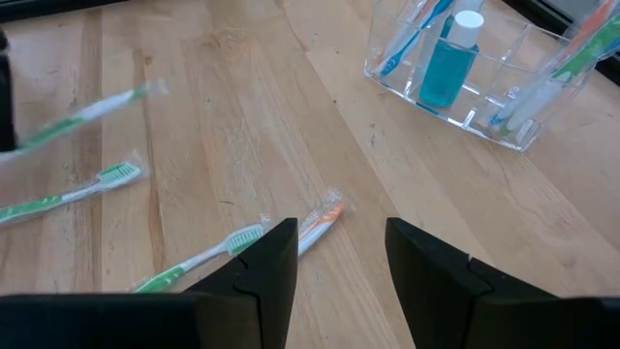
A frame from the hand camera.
Q: I need to line up with the white cap at (468, 23). How far sideways? I need it in centimeters. Digits only. Use signs: + is right.
A: 11.3
Q: How far must the jaws travel forward to reach the level of the white cap at (468, 23)? I need it in centimeters. Digits only.
A: 17.6
Q: Should the arm shift up or down, in the image from its camera, to be aimed at the white cap at (468, 23)?
A: up
